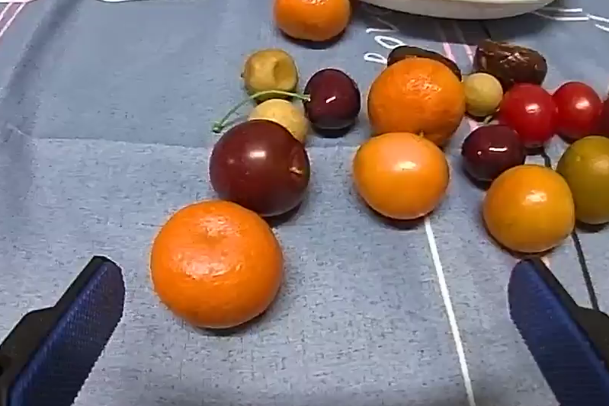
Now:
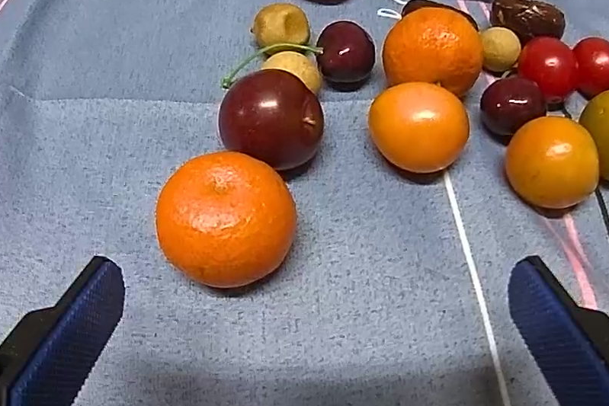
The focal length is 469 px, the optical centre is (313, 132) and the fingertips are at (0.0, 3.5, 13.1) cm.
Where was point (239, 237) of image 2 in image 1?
[229, 284]
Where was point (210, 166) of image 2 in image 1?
[203, 215]
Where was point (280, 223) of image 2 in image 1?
[268, 270]
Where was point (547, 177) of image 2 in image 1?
[523, 225]
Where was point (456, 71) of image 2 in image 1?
[437, 120]
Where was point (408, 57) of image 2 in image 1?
[391, 107]
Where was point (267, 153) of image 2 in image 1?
[256, 201]
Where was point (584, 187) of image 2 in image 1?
[559, 231]
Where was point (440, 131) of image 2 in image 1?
[421, 180]
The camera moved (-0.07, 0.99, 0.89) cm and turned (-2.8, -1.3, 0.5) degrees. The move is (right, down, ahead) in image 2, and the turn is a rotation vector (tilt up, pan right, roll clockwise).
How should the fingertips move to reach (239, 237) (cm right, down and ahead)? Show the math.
Same point in image 1: (229, 284)
Lens distortion: too large to triangulate
Depth by eye ≈ 13.0 cm
Right of the camera = (x - centre x) · depth / focal length = (239 - 313) · 13.0 / 469 = -2.1 cm
Down from the camera = (y - centre y) · depth / focal length = (237 - 132) · 13.0 / 469 = 2.9 cm
From the fingertips = (right, down, depth) - fingertips = (-2.1, 2.9, 13.0) - (0.0, 3.5, 13.1) = (-2.1, -0.6, -0.1) cm
If I closed now, would that point be between the fingertips? maybe
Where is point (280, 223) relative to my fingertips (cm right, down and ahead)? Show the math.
Same point in image 1: (268, 270)
Lens distortion: too large to triangulate
Depth by eye ≈ 13.8 cm
Right of the camera = (x - centre x) · depth / focal length = (280 - 313) · 13.8 / 469 = -1.0 cm
Down from the camera = (y - centre y) · depth / focal length = (223 - 132) · 13.8 / 469 = 2.7 cm
From the fingertips = (right, down, depth) - fingertips = (-1.0, 2.7, 13.8) - (0.0, 3.5, 13.1) = (-1.0, -0.8, 0.7) cm
If I closed now, would that point be between the fingertips? maybe
